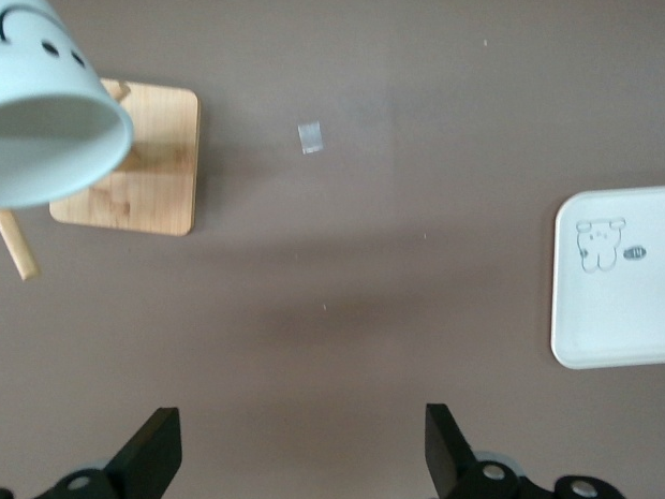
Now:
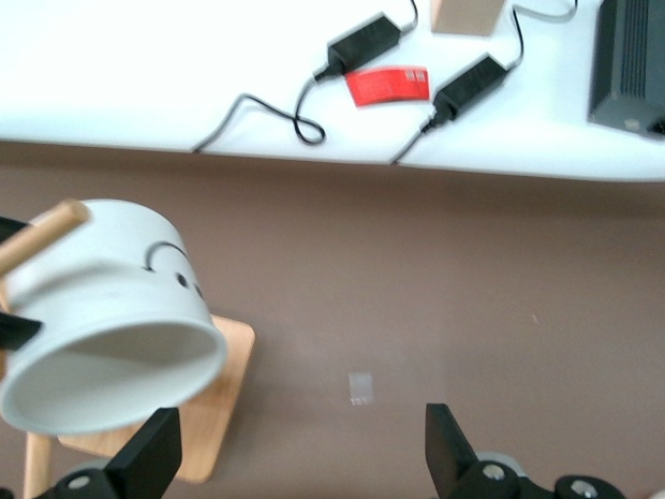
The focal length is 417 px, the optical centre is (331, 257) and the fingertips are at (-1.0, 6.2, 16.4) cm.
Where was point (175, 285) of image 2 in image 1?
[43, 56]
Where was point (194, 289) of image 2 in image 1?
[71, 57]
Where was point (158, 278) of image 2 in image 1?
[18, 49]
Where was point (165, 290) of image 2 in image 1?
[34, 62]
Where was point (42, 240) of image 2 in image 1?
out of view
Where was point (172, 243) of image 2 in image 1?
[26, 5]
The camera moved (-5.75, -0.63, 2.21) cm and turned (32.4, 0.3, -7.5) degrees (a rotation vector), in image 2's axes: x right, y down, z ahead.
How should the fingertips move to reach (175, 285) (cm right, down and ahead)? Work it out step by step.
Match in image 1: (43, 56)
Lens distortion: small
Corrected for the turn = (43, 56) rotated by (-32.4, -0.3, 7.5) degrees = (84, 273)
Parallax in x = 84 − 175 = -91 px
Pixels from centre = 84 − 331 = -247 px
Depth = (focal length × move right − pixels from centre × move ahead) / parallax = (417 × (-5.75) − (-247) × 2.21) / (-91) = (-2397.75 − (-545.87)) / (-91) = -1851.88 / (-91) = 20.4 cm
Right of the camera = (x − centre x) × depth / focal length = (175 − 331) × 20.4 / 417 = -7.6 cm
Down from the camera = (y − centre y) × depth / focal length = (285 − 257) × 20.4 / 417 = 1.4 cm
From the fingertips = (right, down, depth) − fingertips = (-7.6, 1.4, 20.4) − (-1.0, 6.2, 16.4) = (-6.6, -4.8, 4.0) cm
Is that point where the fingertips would close? no
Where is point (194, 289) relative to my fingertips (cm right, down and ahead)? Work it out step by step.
Match in image 1: (71, 57)
Lens distortion: small
Corrected for the turn = (71, 57) rotated by (-32.4, -0.3, 7.5) degrees = (107, 277)
Parallax in x = 107 − 194 = -87 px
Pixels from centre = 107 − 331 = -224 px
Depth = (focal length × move right − pixels from centre × move ahead) / parallax = (417 × (-5.75) − (-224) × 2.21) / (-87) = (-2397.75 − (-495.04)) / (-87) = -1902.71 / (-87) = 21.9 cm
Right of the camera = (x − centre x) × depth / focal length = (194 − 331) × 21.9 / 417 = -7.2 cm
Down from the camera = (y − centre y) × depth / focal length = (289 − 257) × 21.9 / 417 = 1.7 cm
From the fingertips = (right, down, depth) − fingertips = (-7.2, 1.7, 21.9) − (-1.0, 6.2, 16.4) = (-6.2, -4.5, 5.5) cm
Is that point where the fingertips would close? no
